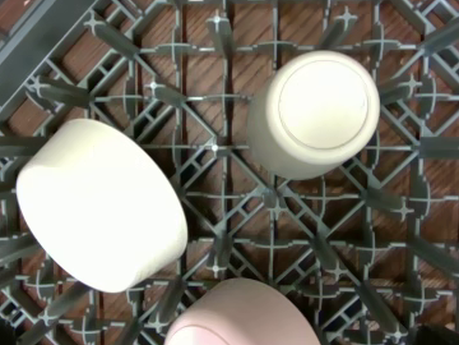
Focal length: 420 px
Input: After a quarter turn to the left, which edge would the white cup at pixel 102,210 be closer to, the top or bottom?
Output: bottom
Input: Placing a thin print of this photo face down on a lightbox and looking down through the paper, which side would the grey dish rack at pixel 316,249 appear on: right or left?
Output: left
